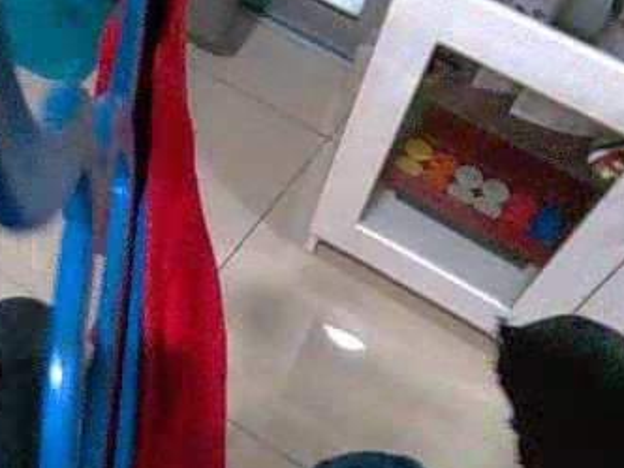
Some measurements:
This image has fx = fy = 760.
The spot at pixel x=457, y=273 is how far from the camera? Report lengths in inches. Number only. 40.4
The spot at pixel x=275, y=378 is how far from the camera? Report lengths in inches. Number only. 38.8
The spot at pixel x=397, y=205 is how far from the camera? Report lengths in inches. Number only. 42.5
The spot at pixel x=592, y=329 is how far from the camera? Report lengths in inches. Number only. 3.7
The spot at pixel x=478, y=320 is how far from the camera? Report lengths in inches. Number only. 40.7
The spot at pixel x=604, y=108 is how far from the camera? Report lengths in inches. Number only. 30.0
